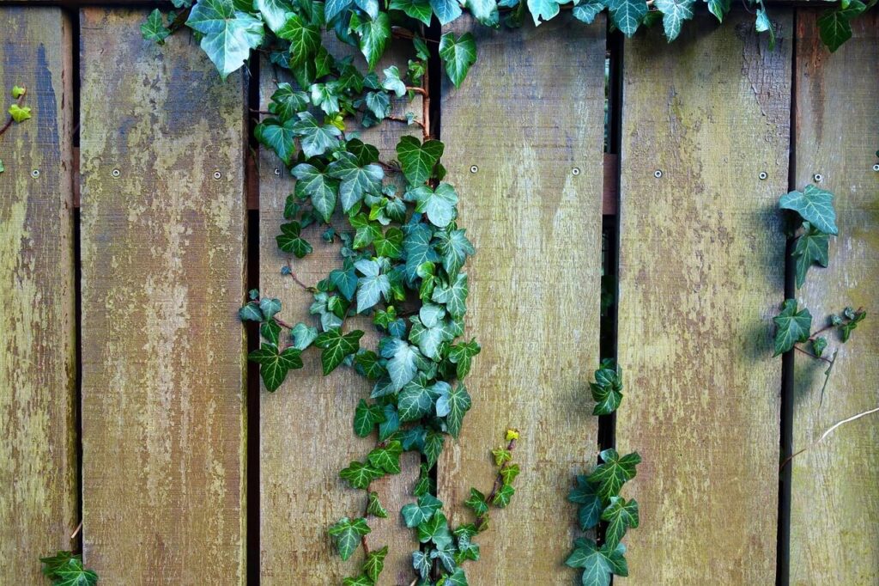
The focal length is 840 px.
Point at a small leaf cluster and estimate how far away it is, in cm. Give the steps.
Position in the image: (804, 257)
Endpoints: (809, 185), (827, 373)
Size in pixels = sqrt((827 - 809)^2 + (373 - 185)^2) = 189 px
Real size: about 16.7 cm
Depth = focal length * real size / size in pixels = 840 * 16.7 / 189 = 74.2 cm
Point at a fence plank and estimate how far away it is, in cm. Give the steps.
Position in the image: (160, 308)
Endpoints: (142, 13), (169, 581)
Size in pixels = sqrt((169 - 142)^2 + (581 - 13)^2) = 569 px
Real size: about 52.1 cm
Depth = focal length * real size / size in pixels = 840 * 52.1 / 569 = 76.9 cm
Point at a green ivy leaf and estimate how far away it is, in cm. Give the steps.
Position in the image: (809, 251)
Endpoints: (798, 288), (816, 228)
Size in pixels = sqrt((816 - 798)^2 + (288 - 228)^2) = 63 px
Real size: about 5.5 cm
Depth = focal length * real size / size in pixels = 840 * 5.5 / 63 = 73.3 cm
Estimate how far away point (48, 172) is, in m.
0.77
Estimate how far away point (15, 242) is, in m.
0.77
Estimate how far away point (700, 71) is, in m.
0.76
